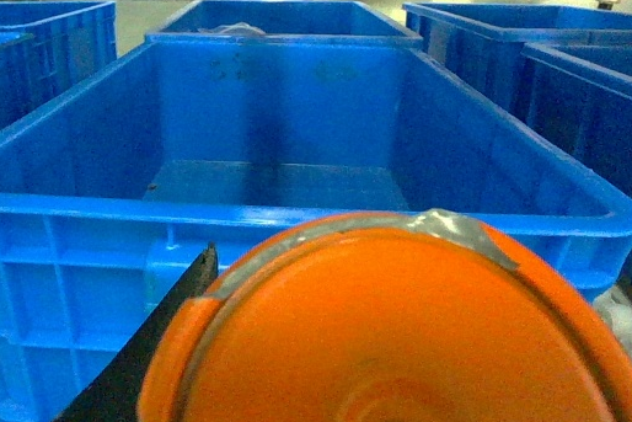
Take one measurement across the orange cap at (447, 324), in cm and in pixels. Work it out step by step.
Real size ≈ 6.8 cm
Opposite edges: (170, 324), (605, 324)
Size in pixels = 605 − 170 = 435 px
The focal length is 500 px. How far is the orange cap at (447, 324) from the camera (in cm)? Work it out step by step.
Depth = focal length × real size / size in pixels = 500 × 6.8 / 435 = 7.8 cm
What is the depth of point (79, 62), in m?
0.84
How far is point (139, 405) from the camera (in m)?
0.07
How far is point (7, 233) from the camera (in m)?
0.21
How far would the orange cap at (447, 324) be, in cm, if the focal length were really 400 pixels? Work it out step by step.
Depth = focal length × real size / size in pixels = 400 × 6.8 / 435 = 6.3 cm
